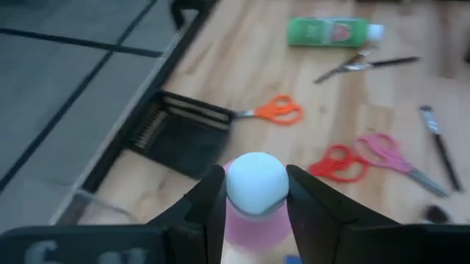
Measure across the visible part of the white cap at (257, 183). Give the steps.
True span ≈ 2.5 cm
Opposite edges: (257, 152), (257, 215)
Apparent span = 215 - 152 = 63 px
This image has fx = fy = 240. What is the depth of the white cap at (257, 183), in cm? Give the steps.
Depth = focal length × true span / apparent span = 240 × 2.5 / 63 = 9.5 cm
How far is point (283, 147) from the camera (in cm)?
36.2
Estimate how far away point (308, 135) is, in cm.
36.6
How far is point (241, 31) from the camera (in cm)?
51.8
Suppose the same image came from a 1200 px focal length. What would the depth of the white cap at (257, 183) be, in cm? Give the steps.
Depth = focal length × true span / apparent span = 1200 × 2.5 / 63 = 47.6 cm
